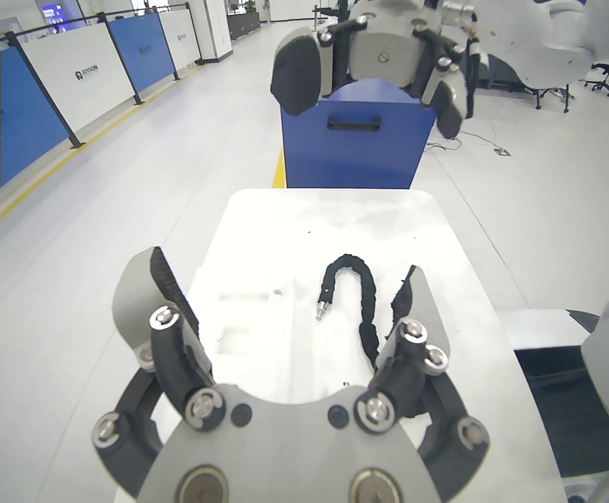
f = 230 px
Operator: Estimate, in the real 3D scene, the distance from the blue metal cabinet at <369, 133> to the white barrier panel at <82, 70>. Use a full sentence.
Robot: The Euclidean distance from the blue metal cabinet at <369, 133> to the white barrier panel at <82, 70> measures 3.908 metres.
